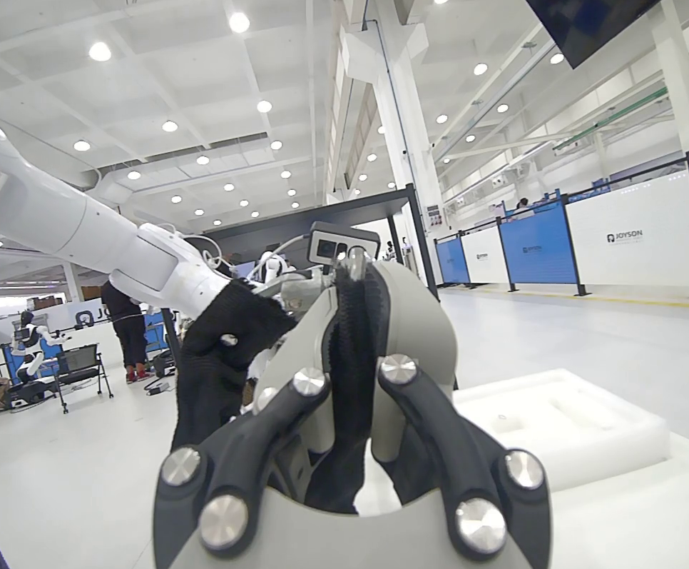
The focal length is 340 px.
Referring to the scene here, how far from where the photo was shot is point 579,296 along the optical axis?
3.635 meters

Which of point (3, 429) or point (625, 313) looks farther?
point (3, 429)

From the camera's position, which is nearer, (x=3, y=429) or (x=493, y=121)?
(x=3, y=429)

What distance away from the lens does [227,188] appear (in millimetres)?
6628

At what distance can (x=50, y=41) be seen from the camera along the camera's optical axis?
3360mm

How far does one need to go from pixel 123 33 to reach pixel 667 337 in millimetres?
5482

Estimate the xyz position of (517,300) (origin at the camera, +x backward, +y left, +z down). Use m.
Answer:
(-4.204, -2.160, 0.216)

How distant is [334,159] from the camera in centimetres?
595.1

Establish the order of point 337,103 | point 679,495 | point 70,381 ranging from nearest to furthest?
point 679,495 < point 70,381 < point 337,103

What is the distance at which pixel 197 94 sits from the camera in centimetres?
454.1

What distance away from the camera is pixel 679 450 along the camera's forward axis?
1.113 feet

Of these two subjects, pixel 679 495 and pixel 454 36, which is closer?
pixel 679 495

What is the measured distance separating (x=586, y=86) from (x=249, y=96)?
14.765ft

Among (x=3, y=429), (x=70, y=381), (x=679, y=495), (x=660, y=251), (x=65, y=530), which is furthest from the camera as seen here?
(x=70, y=381)

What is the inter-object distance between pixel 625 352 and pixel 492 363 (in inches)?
32.64

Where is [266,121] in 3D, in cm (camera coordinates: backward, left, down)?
(-533.0, 122.9, -247.7)

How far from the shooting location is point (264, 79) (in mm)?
4567

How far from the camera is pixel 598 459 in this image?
338 millimetres

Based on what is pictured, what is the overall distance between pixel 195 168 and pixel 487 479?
6.845 metres

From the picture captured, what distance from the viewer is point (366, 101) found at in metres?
4.890

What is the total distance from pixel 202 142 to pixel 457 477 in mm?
6212

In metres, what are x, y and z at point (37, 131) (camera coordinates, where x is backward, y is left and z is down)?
(-4.442, 3.980, -1.968)

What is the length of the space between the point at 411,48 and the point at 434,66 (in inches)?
31.70
